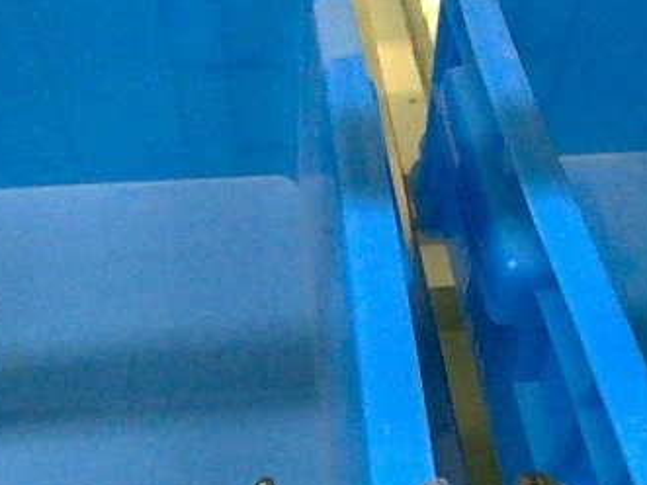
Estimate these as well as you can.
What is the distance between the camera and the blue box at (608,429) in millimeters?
~182 mm.
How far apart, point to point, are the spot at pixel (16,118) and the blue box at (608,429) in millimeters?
~354 mm.
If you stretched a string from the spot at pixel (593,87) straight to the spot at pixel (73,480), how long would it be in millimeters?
~338 mm.
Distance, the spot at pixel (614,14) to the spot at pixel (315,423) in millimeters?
~253 mm.
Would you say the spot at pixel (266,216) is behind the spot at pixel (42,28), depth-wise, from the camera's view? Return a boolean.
True
